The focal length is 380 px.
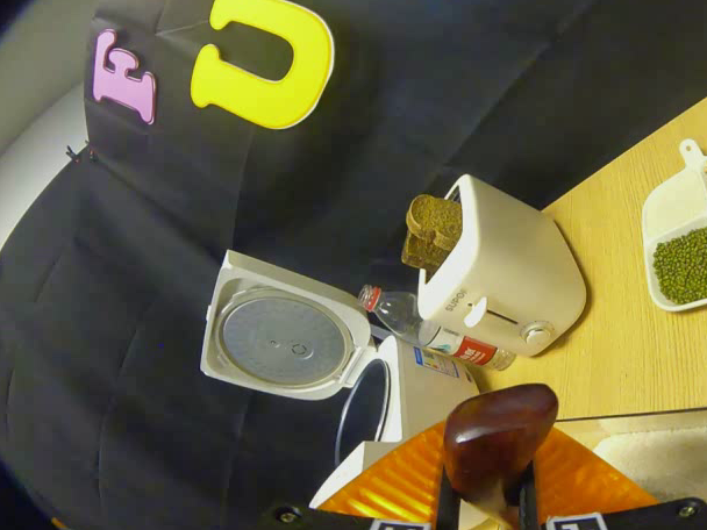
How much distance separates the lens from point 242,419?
1.169 metres

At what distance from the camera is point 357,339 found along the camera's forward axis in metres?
0.510

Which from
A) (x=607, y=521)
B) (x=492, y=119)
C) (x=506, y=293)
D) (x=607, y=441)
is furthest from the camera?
(x=492, y=119)

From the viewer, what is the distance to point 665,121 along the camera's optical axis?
1.148ft

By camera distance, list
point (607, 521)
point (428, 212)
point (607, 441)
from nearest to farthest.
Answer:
point (607, 521), point (607, 441), point (428, 212)

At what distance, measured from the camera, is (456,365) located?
435mm

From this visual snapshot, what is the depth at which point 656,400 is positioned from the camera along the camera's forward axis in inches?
8.35

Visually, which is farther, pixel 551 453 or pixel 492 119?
pixel 492 119

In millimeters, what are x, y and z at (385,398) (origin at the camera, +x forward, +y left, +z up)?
(367, -25, -155)

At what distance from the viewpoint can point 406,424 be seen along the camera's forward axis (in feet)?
1.000

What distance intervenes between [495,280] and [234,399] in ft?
3.566

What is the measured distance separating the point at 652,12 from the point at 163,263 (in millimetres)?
1222

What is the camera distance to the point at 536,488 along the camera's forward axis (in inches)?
2.95

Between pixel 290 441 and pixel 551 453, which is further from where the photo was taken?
pixel 290 441

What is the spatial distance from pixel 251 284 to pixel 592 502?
462 millimetres

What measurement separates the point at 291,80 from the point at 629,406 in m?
0.674

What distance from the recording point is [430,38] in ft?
1.396

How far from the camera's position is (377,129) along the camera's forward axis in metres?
0.581

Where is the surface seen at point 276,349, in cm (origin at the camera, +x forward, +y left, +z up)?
(54.5, 12.3, -13.9)

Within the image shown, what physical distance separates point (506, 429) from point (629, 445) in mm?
237

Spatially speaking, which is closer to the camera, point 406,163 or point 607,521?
point 607,521

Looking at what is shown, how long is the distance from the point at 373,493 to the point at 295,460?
1.394 metres

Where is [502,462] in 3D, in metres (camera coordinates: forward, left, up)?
(0.078, -0.034, -0.058)
